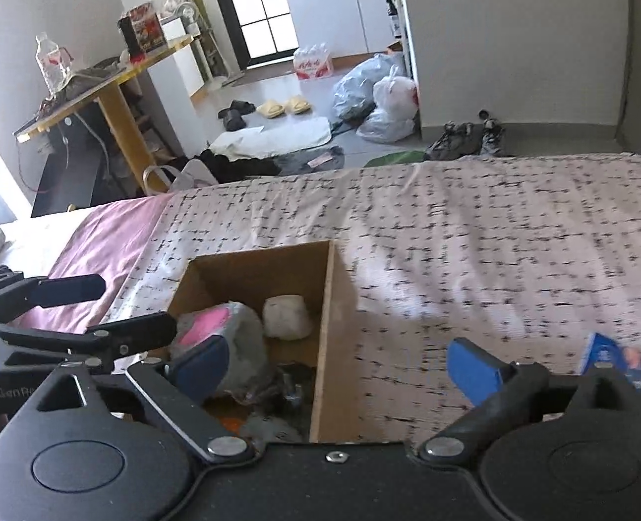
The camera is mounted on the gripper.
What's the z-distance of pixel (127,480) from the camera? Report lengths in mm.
about 45 mm

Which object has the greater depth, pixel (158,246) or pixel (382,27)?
pixel (382,27)

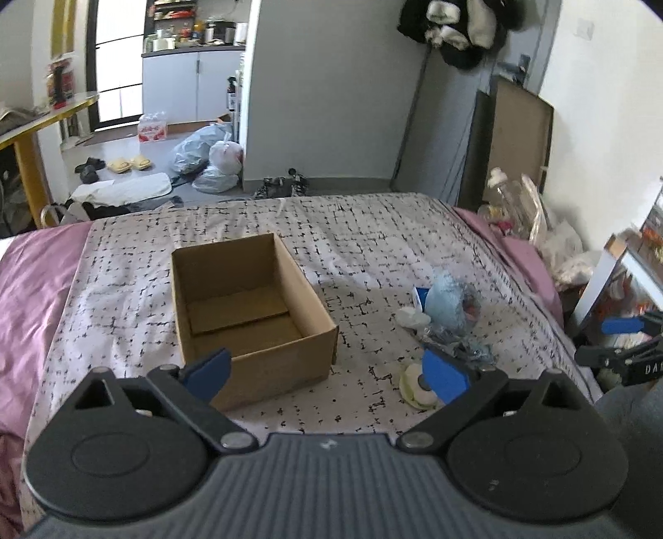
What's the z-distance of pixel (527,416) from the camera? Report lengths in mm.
about 59 mm

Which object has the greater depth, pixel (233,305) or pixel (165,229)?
pixel (165,229)

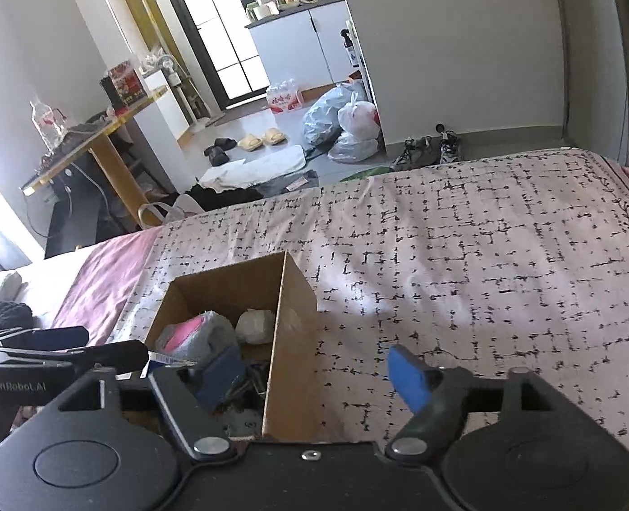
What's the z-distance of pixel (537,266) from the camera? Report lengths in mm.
about 339 mm

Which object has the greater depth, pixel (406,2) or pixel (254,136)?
pixel (254,136)

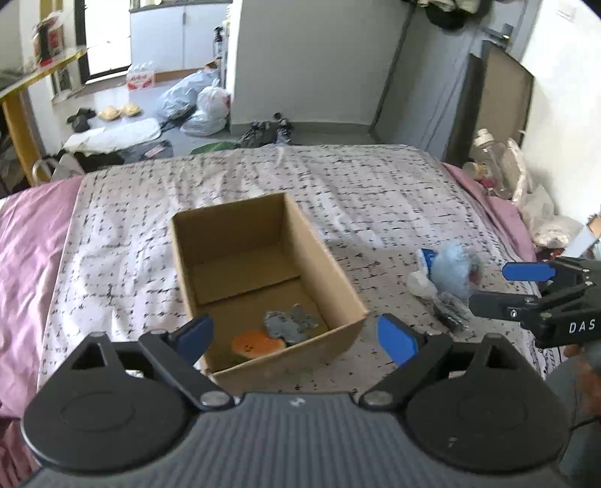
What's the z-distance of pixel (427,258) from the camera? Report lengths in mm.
about 438 mm

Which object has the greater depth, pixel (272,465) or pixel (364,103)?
pixel (364,103)

